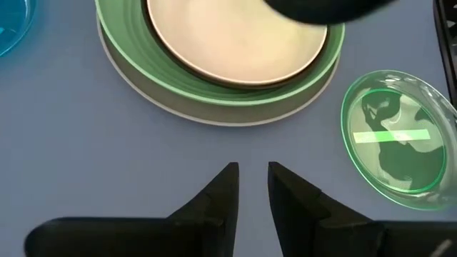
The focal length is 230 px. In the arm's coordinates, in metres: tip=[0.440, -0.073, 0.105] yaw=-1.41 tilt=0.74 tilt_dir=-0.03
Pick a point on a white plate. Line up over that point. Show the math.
White plate: at (245, 46)
Spot straight below the gripper: (221, 194)
Gap right in the image ≈ 0.018 m
Gap up in the image ≈ 0.143 m
Image right, in the arm's axes = (cos(yaw), sin(yaw)) = (cos(-1.41), sin(-1.41)) = (0.160, -0.987)
Image up, in the arm's axes = (-sin(yaw), cos(yaw)) = (0.987, 0.160)
Move = gap right × image right + gap up × image up = 0.018 × (0.160, -0.987) + 0.143 × (0.987, 0.160) = (0.144, 0.005) m
New position = tip + move = (0.440, -0.073) + (0.144, 0.005) = (0.584, -0.068) m
Distance to move = √(0.144² + 0.005²) = 0.144 m
Lined up before moving (within 0.02 m)? 0.144 ≥ 0.02, so no
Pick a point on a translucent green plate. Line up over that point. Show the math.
Translucent green plate: at (398, 116)
Spot straight below the gripper: (221, 194)
Gap right in the image ≈ 0.201 m
Gap up in the image ≈ 0.088 m
Image right, in the arm's axes = (cos(yaw), sin(yaw)) = (cos(-1.41), sin(-1.41)) = (0.160, -0.987)
Image up, in the arm's axes = (-sin(yaw), cos(yaw)) = (0.987, 0.160)
Move = gap right × image right + gap up × image up = 0.201 × (0.160, -0.987) + 0.088 × (0.987, 0.160) = (0.119, -0.184) m
New position = tip + move = (0.440, -0.073) + (0.119, -0.184) = (0.559, -0.257) m
Distance to move = √(0.119² + (-0.184)²) = 0.219 m
Lined up before moving (within 0.02 m)? 0.219 ≥ 0.02, so no
